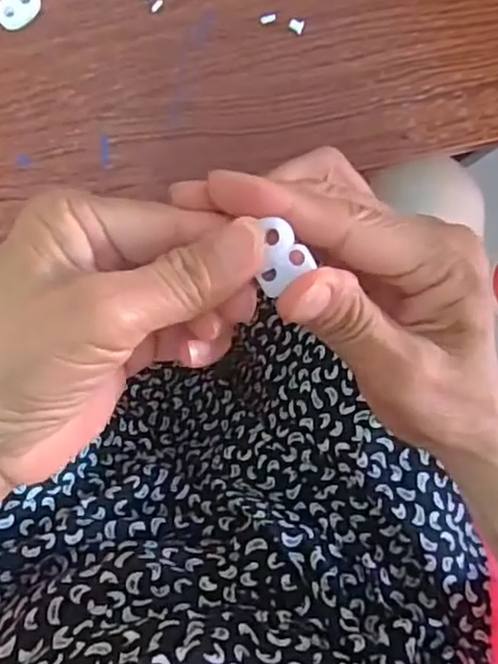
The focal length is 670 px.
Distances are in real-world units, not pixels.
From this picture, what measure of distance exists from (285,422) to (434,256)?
283mm

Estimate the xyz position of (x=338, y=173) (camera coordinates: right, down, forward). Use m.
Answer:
(0.034, -0.060, 0.254)

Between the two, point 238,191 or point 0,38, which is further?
point 0,38

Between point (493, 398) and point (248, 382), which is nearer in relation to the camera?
point (493, 398)

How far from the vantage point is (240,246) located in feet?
0.669

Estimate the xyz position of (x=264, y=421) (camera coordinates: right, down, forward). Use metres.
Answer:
(0.011, 0.066, 0.500)

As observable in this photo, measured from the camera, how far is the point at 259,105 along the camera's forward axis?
1.096ft

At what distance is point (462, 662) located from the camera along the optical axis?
42.2cm

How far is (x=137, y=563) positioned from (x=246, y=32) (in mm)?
291

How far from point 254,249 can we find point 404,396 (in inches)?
2.89

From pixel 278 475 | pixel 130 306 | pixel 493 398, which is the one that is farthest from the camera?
pixel 278 475

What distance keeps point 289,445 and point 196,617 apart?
0.516 ft

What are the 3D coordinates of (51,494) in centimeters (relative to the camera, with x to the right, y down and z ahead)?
(-13.0, 10.7, 44.3)

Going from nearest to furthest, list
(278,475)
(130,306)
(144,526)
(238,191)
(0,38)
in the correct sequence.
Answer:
1. (130,306)
2. (238,191)
3. (0,38)
4. (144,526)
5. (278,475)

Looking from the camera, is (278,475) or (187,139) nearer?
(187,139)

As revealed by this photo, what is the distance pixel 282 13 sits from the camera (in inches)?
13.07

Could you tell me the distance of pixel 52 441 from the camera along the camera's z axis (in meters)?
0.205

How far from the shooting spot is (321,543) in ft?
1.361

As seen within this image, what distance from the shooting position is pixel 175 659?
0.309 m

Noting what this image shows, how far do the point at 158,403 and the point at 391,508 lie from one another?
0.219 meters

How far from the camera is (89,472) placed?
46.8 cm

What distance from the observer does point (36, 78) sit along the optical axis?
32.5 centimetres

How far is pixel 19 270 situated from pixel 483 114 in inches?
10.13
